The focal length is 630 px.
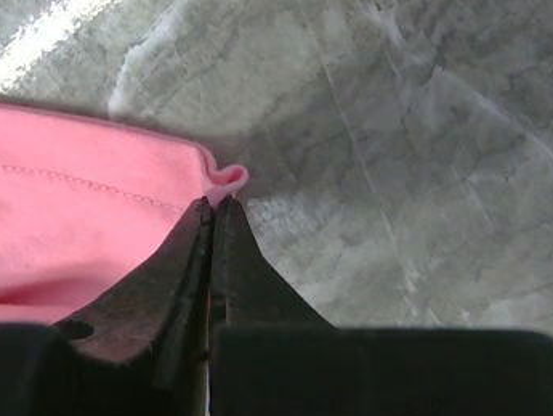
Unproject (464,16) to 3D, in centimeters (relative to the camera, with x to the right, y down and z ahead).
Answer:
(3.9, -4.0, 13.1)

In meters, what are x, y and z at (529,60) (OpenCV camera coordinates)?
(0.054, -0.032, 0.134)

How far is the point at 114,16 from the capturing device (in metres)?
0.139

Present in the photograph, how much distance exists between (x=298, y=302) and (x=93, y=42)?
0.087 meters

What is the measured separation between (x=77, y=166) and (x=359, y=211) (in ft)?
0.234

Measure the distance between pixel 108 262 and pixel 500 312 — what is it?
0.338ft

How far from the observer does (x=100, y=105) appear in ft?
0.492

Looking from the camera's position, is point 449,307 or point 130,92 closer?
point 130,92

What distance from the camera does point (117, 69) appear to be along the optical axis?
0.145 metres

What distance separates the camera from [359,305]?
0.171m

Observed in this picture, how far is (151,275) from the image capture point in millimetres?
98

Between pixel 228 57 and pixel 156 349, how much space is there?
8.8 centimetres

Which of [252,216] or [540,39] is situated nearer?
[540,39]

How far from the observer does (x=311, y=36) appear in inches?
5.38

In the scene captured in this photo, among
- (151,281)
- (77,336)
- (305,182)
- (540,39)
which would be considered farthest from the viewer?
(305,182)

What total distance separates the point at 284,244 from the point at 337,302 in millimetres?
22

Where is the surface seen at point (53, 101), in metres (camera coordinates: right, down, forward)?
(-0.055, -0.026, 0.151)

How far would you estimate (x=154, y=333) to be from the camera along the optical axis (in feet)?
0.246

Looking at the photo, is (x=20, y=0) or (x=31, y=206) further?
(x=31, y=206)

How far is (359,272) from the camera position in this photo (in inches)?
6.53

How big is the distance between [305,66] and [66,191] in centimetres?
6.9

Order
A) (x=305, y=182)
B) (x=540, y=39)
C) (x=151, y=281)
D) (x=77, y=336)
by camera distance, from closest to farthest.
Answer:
(x=77, y=336), (x=151, y=281), (x=540, y=39), (x=305, y=182)

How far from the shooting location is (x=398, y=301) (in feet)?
0.554
